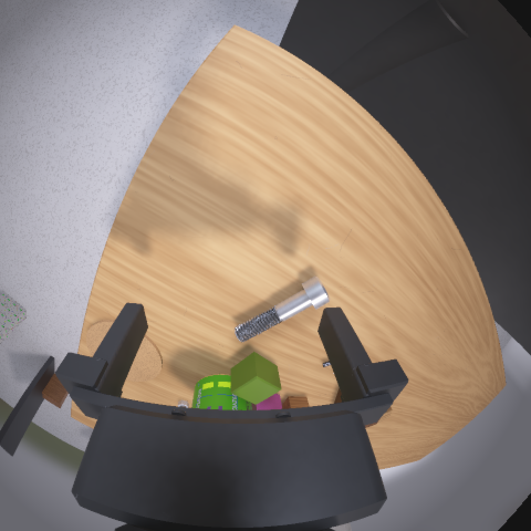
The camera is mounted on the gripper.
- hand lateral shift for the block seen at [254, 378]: 1.9 cm right
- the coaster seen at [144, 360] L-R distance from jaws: 9.7 cm left
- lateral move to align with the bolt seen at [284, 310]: 4.1 cm right
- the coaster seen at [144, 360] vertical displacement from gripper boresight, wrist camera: 10.7 cm down
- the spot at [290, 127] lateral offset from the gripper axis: 4.0 cm right
